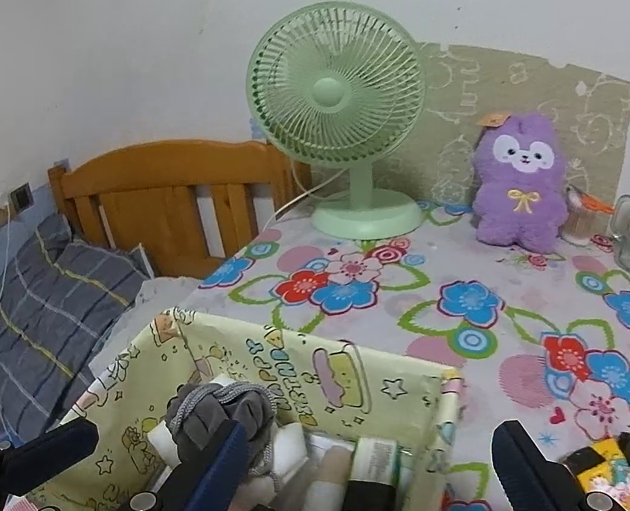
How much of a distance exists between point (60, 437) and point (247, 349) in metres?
0.125

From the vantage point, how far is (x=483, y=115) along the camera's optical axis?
1.763 ft

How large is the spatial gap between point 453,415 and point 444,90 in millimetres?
552

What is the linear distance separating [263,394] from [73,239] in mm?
1151

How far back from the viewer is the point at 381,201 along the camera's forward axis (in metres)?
0.583

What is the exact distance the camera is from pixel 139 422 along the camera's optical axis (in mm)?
208

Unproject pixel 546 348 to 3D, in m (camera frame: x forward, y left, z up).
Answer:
(0.296, -0.220, -0.082)

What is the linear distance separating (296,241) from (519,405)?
376mm

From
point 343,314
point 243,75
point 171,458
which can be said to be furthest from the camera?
point 243,75

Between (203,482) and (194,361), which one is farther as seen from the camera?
(194,361)

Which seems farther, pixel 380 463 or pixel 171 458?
pixel 171 458

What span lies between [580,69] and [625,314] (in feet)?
1.279

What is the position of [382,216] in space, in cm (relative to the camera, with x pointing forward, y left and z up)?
(53.4, -9.5, 5.8)

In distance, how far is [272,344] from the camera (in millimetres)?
210

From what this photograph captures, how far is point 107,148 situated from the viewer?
908 millimetres

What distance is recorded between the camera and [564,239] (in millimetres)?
488

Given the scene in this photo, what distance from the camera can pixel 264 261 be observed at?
49.6 centimetres

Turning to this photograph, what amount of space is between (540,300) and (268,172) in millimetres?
533

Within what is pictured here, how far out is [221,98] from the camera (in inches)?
27.87

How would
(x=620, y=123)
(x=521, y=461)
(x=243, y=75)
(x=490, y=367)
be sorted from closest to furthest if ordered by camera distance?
(x=521, y=461)
(x=490, y=367)
(x=620, y=123)
(x=243, y=75)

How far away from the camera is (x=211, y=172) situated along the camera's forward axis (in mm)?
769

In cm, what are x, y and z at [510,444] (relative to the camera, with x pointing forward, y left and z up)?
(8.5, -5.5, -5.2)

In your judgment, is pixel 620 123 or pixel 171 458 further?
pixel 620 123
